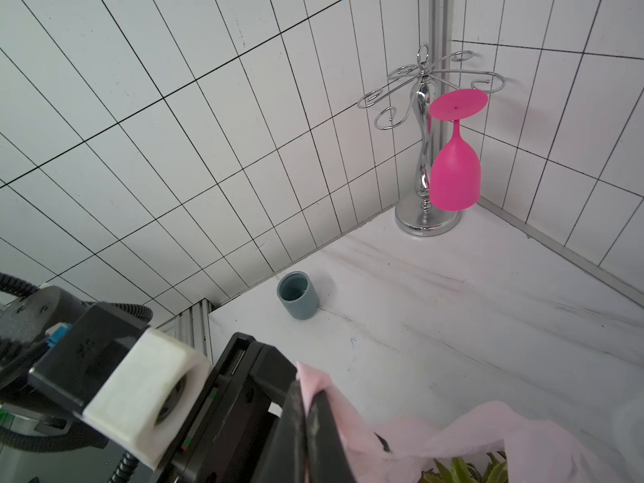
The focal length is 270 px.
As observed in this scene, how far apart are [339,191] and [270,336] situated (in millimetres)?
369

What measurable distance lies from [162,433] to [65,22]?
501 millimetres

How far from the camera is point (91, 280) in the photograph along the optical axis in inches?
21.17

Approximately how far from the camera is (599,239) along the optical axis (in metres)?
0.492

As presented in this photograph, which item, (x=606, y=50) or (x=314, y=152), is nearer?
(x=606, y=50)

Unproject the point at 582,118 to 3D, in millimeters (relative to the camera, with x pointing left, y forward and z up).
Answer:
(-394, 437, 175)

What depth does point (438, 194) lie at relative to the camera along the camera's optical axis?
0.503 meters

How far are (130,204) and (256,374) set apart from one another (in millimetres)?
489

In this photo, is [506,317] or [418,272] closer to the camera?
[506,317]

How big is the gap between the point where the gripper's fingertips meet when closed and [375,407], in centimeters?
42.3

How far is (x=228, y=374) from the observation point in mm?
162

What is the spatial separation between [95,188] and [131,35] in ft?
0.796

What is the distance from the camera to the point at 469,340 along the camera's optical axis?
19.04 inches

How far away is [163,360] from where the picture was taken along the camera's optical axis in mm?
90

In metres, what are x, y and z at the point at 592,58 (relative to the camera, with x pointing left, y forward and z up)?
(-0.368, 0.394, 0.233)

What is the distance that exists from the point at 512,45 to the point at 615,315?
1.439 ft

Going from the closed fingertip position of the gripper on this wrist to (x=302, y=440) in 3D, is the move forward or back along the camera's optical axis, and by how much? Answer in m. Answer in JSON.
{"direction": "back", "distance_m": 0.026}

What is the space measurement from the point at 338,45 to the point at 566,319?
23.29 inches

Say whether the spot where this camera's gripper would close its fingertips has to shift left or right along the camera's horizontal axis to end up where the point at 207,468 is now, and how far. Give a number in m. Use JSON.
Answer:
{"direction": "left", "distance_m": 0.050}

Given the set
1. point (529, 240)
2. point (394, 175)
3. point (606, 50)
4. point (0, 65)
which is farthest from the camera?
point (394, 175)

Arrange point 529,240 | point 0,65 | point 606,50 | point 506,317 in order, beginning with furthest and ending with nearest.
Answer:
point 529,240
point 506,317
point 606,50
point 0,65

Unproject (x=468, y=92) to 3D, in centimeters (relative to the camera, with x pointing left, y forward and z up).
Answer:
(-21.6, 41.6, 20.7)

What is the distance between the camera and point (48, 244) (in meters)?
0.467

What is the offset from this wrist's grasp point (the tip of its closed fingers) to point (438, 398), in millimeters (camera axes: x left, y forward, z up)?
(-189, 345, -181)

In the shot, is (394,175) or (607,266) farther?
(394,175)

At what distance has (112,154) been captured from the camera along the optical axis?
438 millimetres

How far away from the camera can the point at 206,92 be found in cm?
45.2
